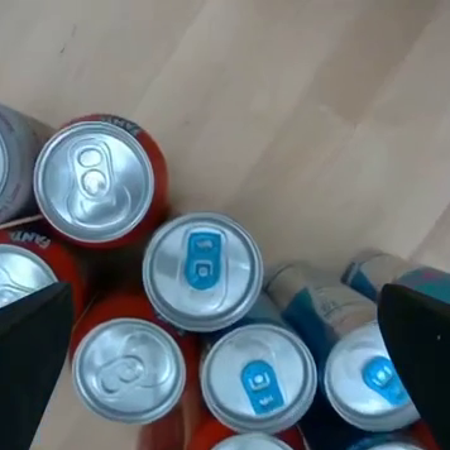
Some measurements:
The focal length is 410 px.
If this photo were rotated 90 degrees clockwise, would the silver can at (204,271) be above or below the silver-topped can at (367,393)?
above

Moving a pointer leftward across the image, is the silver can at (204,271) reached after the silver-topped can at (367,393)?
yes

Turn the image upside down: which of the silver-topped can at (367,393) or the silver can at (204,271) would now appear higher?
the silver-topped can

